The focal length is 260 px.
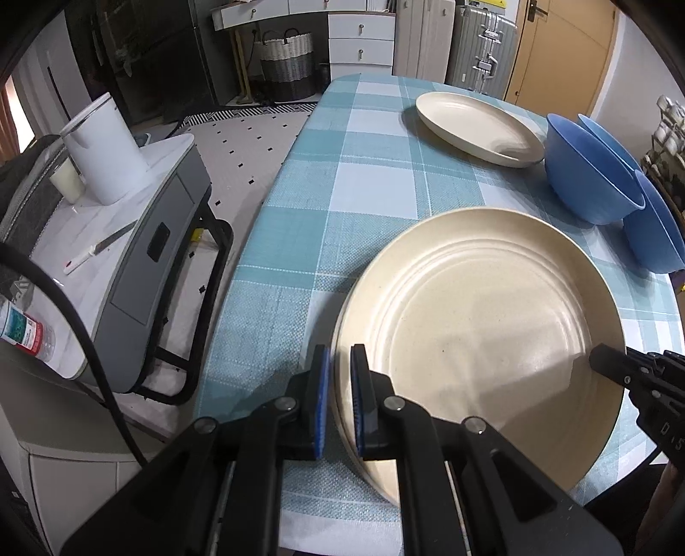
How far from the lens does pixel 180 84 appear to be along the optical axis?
1.10 m

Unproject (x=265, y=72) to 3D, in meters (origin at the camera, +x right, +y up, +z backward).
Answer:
(-0.450, 1.276, -1.157)

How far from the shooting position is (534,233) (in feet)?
0.49

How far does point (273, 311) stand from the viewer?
0.17 metres

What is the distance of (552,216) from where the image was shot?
8.71 inches

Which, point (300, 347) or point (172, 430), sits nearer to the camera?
point (300, 347)

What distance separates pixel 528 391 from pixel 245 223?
0.84 metres

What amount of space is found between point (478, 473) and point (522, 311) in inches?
5.70

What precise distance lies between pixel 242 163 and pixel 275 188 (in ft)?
3.02

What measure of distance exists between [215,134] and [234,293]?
55.54 inches

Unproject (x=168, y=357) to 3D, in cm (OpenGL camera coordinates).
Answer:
(-36.0, -15.4, -45.1)

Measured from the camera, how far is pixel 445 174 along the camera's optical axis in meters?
0.24

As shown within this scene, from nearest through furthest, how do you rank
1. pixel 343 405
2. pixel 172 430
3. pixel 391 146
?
1. pixel 343 405
2. pixel 391 146
3. pixel 172 430

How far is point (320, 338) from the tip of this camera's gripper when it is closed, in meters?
0.04

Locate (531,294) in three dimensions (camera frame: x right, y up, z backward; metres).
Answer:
(0.138, -0.008, -0.155)

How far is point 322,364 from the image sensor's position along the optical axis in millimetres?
103

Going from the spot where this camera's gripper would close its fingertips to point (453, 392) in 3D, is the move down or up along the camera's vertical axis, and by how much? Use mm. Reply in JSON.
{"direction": "down", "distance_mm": 29}

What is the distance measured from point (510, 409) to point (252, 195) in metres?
0.94

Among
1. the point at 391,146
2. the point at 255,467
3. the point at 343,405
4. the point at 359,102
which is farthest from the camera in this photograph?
the point at 359,102

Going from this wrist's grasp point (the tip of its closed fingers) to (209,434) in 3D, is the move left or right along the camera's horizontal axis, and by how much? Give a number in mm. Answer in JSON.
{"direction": "left", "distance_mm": 37}

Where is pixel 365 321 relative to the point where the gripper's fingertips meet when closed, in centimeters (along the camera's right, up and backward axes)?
(1.4, 1.4, -1.4)

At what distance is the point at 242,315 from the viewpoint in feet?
0.56

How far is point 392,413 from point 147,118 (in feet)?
7.99

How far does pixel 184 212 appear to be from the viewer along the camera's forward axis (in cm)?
50.1

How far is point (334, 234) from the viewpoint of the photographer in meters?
0.20

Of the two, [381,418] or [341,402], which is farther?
[341,402]

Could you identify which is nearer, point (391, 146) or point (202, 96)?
point (391, 146)
